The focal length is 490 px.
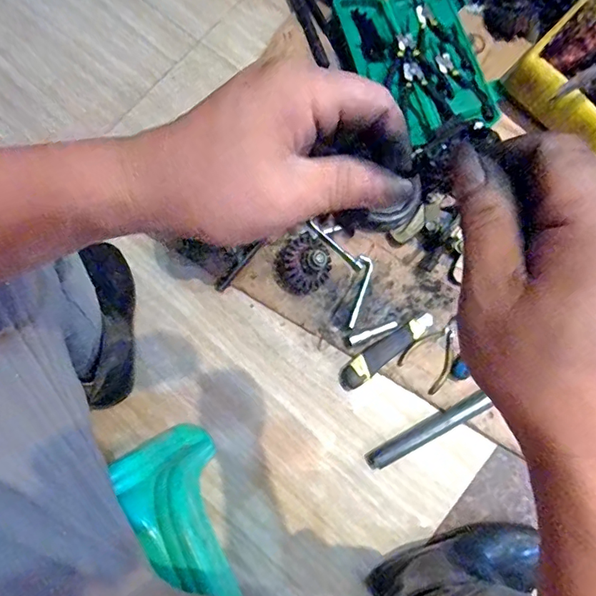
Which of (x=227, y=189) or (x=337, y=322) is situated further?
(x=337, y=322)

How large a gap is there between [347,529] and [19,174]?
64.4 centimetres

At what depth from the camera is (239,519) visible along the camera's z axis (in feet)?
2.31

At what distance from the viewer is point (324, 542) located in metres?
0.69

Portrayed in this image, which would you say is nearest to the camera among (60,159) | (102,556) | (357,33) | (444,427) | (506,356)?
(506,356)

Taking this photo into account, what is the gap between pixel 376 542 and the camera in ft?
2.28

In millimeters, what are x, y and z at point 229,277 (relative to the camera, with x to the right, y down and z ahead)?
(-107, -32, 774)

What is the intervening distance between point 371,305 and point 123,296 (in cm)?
38.0

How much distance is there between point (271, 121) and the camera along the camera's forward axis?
0.638 ft

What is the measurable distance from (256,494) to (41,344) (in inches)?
18.05

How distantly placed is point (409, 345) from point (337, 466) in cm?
20.6

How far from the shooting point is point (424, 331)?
0.74 m

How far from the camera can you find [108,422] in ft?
2.37

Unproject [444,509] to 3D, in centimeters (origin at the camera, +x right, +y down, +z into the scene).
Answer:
(21.0, 30.5, 70.7)

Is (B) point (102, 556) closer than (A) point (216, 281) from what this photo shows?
Yes

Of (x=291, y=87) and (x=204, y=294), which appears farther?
(x=204, y=294)

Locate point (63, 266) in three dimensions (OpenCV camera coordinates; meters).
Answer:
(-0.197, -0.026, 0.414)

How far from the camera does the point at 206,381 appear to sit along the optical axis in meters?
0.75

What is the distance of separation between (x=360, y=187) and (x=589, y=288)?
0.10m

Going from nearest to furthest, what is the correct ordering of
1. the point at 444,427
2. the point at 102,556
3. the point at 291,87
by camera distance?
the point at 291,87, the point at 102,556, the point at 444,427

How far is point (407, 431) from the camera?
0.72 meters

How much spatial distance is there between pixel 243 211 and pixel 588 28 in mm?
822

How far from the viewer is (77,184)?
8.62 inches
